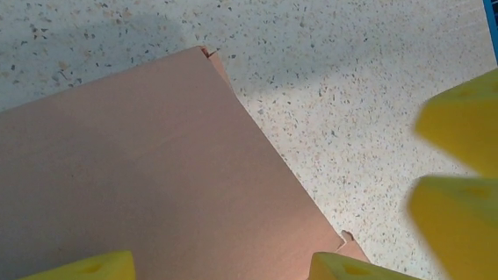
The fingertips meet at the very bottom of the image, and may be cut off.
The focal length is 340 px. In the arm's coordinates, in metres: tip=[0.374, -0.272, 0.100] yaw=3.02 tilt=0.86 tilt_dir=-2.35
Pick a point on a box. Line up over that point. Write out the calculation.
Box: at (145, 161)
Spot straight below the gripper: (191, 260)
Error right in the image ≈ -0.013 m
Error up in the image ≈ 0.031 m
Image right, in the arm's axes = (cos(yaw), sin(yaw)) = (cos(3.02), sin(3.02)) = (-0.993, 0.121)
Image up, in the arm's axes = (-sin(yaw), cos(yaw)) = (-0.121, -0.993)
Move = error right · image right + error up · image up = -0.013 · (-0.993, 0.121) + 0.031 · (-0.121, -0.993) = (0.009, -0.032) m
Goal = tip + move = (0.374, -0.272) + (0.009, -0.032) = (0.383, -0.304) m
Length of the move = √(0.009² + (-0.032)²) = 0.033 m
Lined up before moving (within 0.02 m)? 0.033 ≥ 0.02, so no
